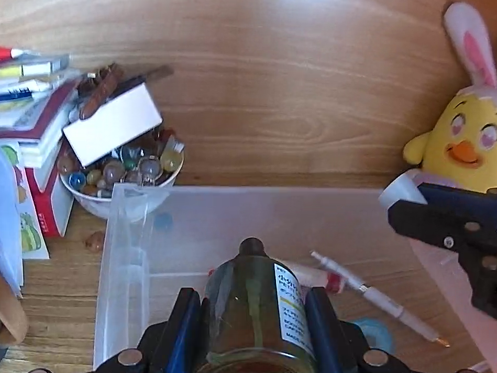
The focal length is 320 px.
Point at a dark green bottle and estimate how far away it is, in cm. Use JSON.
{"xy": [255, 370], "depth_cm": 8.5}
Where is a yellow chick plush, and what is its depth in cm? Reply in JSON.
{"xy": [485, 142], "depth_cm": 26.4}
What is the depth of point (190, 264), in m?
0.250
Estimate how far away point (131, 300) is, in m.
0.201
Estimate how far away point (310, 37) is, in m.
0.275
